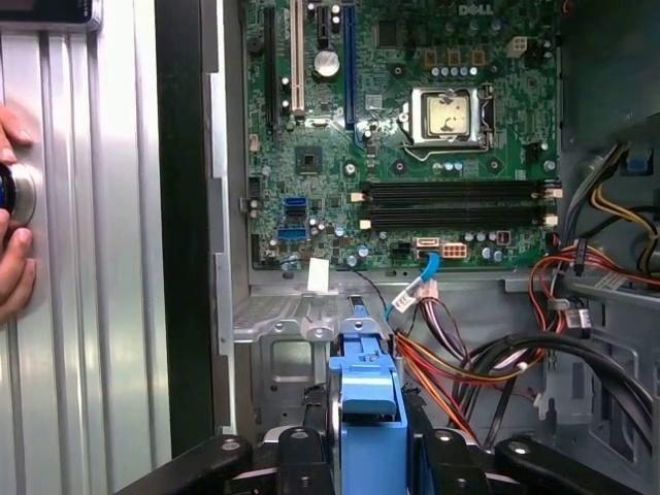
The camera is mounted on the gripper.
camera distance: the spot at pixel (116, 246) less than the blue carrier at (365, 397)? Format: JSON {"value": false}
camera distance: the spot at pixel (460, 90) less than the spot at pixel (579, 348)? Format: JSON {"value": false}
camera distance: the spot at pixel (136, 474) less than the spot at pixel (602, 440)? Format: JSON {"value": false}
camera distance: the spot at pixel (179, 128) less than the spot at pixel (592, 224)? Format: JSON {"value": true}
